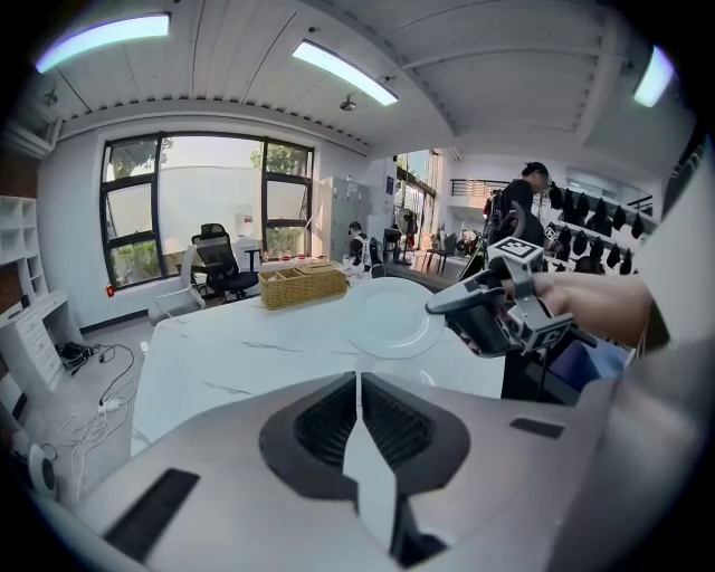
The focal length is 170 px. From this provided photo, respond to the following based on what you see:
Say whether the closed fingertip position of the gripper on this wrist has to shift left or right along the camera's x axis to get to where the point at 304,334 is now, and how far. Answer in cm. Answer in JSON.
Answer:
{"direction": "left", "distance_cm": 13.3}

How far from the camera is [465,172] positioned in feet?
16.149

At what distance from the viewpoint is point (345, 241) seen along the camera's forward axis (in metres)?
3.062

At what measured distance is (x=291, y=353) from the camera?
0.321 meters

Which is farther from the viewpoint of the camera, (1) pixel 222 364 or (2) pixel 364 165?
(2) pixel 364 165

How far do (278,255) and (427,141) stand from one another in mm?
3448

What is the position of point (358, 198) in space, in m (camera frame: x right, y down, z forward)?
(0.032, -1.701, 2.953)

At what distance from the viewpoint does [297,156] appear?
264.1 cm

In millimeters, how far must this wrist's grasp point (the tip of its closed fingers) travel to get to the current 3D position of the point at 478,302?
180

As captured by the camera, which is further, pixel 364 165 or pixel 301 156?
pixel 364 165

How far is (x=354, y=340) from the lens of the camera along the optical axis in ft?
0.721

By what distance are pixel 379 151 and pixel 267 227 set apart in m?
2.792

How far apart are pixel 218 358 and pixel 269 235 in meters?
3.039

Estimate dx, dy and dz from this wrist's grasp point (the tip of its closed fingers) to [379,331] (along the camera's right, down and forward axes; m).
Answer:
(0.024, 0.007, 0.120)

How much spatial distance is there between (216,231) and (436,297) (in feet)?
7.958

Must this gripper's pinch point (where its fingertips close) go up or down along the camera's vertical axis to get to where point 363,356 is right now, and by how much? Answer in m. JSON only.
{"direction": "down", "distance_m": 0.086}

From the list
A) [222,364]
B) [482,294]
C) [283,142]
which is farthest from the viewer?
[283,142]

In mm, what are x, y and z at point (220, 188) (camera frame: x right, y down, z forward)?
(-2140, -1583, 1996)

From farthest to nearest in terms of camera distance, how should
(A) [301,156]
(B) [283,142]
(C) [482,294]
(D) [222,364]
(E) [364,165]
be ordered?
1. (E) [364,165]
2. (A) [301,156]
3. (B) [283,142]
4. (D) [222,364]
5. (C) [482,294]

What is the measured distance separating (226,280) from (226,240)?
0.568 metres

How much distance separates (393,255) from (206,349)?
13.637ft

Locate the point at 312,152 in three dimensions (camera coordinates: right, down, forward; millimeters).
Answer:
(-868, -2682, 2735)

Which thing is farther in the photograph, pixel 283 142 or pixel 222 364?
pixel 283 142

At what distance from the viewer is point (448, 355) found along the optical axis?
332 mm

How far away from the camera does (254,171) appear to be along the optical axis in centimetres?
224.0

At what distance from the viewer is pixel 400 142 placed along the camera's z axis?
2.614 metres

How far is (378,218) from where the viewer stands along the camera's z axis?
3.463 m
